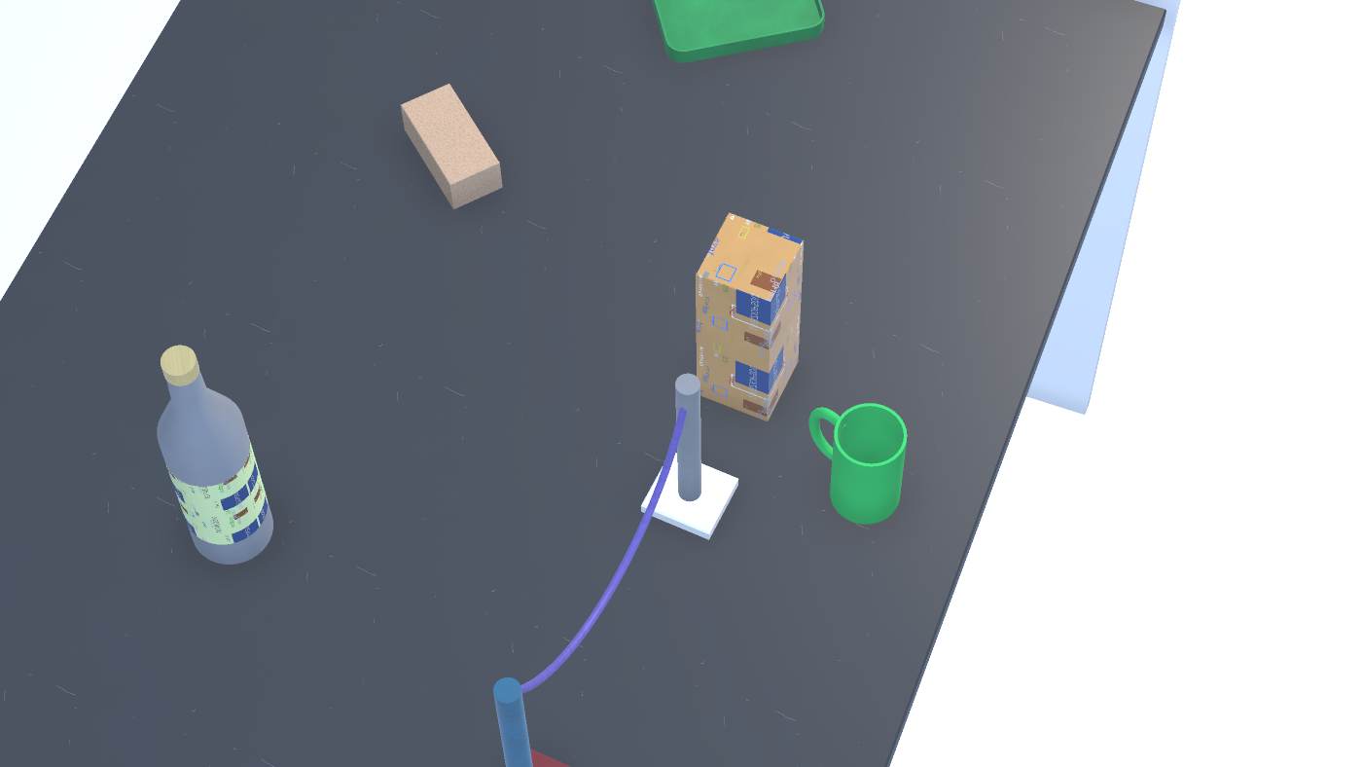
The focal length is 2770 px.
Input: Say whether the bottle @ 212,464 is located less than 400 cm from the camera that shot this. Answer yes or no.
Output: Yes
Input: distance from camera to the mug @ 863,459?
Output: 259 cm
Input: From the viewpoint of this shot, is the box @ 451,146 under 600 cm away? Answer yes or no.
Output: Yes
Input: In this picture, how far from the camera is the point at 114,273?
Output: 272 cm
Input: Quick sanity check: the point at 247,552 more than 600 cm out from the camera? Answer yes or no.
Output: No
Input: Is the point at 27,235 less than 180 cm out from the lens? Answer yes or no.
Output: No
